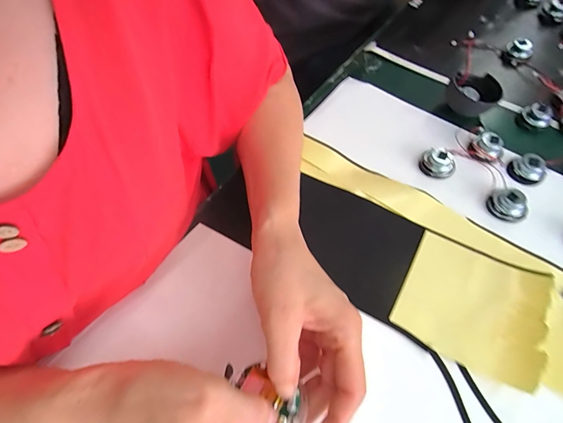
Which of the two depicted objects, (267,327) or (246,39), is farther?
(246,39)

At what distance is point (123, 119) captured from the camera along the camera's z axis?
203 mm

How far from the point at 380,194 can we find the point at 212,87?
0.644ft

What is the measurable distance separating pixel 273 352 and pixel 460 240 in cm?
22.3

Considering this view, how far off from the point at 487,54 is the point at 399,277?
371 mm

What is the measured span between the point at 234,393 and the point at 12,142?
0.594 ft

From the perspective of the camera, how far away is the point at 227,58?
272mm

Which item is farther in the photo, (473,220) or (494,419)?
(473,220)

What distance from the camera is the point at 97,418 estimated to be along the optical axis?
191mm

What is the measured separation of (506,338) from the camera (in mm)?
270

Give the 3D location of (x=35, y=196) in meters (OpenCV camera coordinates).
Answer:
(-0.132, -0.008, 0.178)

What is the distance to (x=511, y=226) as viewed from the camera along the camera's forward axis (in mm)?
328

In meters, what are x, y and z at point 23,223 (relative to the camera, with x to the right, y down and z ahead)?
(-0.142, 0.006, 0.182)

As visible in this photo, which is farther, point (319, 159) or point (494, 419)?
point (319, 159)

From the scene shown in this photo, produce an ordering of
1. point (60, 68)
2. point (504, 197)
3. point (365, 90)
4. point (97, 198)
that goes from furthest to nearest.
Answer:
point (365, 90)
point (504, 197)
point (97, 198)
point (60, 68)

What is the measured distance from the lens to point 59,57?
0.18 metres

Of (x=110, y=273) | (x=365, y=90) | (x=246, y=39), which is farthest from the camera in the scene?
(x=365, y=90)

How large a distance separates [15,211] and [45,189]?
0.060ft

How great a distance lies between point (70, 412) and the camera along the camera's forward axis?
195 millimetres

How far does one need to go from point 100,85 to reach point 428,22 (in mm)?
529

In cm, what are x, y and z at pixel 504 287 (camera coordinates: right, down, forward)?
(20.0, 6.9, 29.6)

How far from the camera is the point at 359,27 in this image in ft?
2.16

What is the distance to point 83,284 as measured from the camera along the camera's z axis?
9.08 inches
